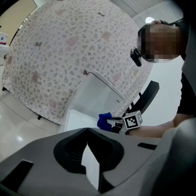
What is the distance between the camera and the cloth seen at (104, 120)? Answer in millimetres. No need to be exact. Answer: 367 mm, roughly.
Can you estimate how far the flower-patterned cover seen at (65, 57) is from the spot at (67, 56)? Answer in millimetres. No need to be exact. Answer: Roughly 19 mm.
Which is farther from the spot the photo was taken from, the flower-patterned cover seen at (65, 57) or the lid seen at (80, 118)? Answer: My answer is the flower-patterned cover.
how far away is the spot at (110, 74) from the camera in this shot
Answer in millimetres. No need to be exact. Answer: I'd estimate 603 mm.
